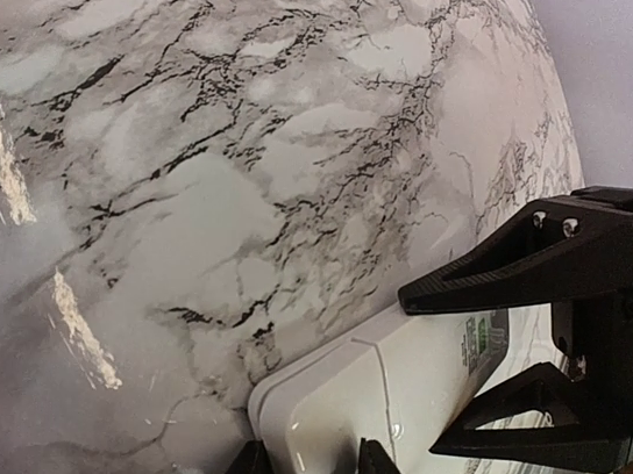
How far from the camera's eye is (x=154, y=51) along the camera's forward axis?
0.273 feet

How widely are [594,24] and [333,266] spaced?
580 mm

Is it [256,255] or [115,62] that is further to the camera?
[256,255]

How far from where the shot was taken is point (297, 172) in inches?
4.39

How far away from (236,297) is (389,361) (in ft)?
0.156

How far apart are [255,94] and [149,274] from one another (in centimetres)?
5.6

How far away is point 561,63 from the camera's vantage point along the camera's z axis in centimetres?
45.9

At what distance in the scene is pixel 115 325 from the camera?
7.4 cm

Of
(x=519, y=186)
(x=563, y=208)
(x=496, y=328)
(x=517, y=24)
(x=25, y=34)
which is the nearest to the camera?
(x=25, y=34)

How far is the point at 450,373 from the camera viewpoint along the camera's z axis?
0.426ft

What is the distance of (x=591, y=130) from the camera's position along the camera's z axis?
47.4 centimetres

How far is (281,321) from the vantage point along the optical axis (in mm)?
103

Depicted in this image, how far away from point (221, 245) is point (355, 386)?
5.0 cm

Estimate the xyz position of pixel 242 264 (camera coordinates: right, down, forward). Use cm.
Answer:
(-1.8, 0.7, 9.7)

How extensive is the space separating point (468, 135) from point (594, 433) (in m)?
0.154

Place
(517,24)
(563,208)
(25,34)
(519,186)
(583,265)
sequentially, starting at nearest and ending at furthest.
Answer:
1. (25,34)
2. (583,265)
3. (563,208)
4. (519,186)
5. (517,24)

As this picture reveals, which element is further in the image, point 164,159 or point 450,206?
point 450,206

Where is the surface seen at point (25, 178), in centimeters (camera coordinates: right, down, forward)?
(-5.8, -1.2, 6.3)

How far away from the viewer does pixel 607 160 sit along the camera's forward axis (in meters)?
0.477

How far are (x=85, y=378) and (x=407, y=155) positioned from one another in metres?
0.133

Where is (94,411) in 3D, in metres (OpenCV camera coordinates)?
(-0.047, 0.036, 0.068)

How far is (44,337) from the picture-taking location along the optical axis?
63mm

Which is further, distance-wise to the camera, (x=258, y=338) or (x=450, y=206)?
(x=450, y=206)
